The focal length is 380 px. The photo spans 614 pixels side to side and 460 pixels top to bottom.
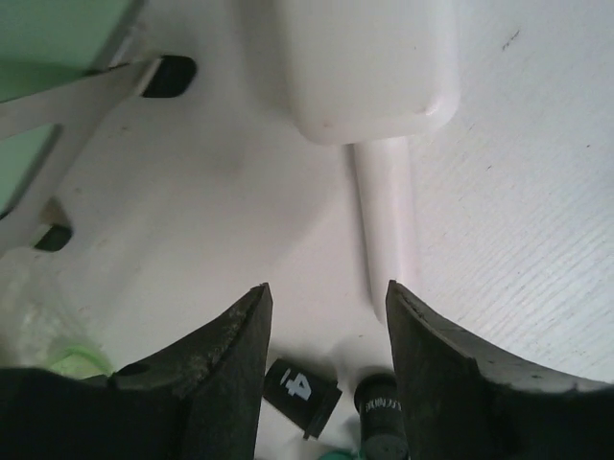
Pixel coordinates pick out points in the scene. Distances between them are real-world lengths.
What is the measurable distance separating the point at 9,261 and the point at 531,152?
30.0 centimetres

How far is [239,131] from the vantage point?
176 millimetres

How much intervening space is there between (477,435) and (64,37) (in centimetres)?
15.9

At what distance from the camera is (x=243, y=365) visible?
3.76 inches

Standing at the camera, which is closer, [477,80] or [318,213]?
[477,80]

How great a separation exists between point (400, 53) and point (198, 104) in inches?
3.97

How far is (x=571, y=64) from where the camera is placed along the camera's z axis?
140 millimetres

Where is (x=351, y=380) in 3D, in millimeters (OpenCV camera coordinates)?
(26, 86, 217)

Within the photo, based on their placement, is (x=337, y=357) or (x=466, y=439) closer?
(x=466, y=439)

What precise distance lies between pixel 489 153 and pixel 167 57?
0.475 ft

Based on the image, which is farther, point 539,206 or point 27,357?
point 27,357

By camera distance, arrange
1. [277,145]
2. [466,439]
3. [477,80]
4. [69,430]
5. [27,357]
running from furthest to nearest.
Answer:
[27,357]
[277,145]
[477,80]
[466,439]
[69,430]

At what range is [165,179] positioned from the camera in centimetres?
19.3

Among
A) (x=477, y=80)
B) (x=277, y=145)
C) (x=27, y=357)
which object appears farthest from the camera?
(x=27, y=357)

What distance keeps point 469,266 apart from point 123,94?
6.79 inches

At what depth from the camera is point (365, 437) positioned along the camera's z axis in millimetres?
186

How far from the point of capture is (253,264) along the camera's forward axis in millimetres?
201

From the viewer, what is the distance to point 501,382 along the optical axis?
0.060 metres

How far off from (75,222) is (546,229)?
245mm

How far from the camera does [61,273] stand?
0.764 ft

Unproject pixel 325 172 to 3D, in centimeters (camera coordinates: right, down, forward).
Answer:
(0.8, -2.7, 17.5)

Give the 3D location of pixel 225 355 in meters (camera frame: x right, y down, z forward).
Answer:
(-0.018, 0.028, 0.083)

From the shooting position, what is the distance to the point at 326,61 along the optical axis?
118 millimetres
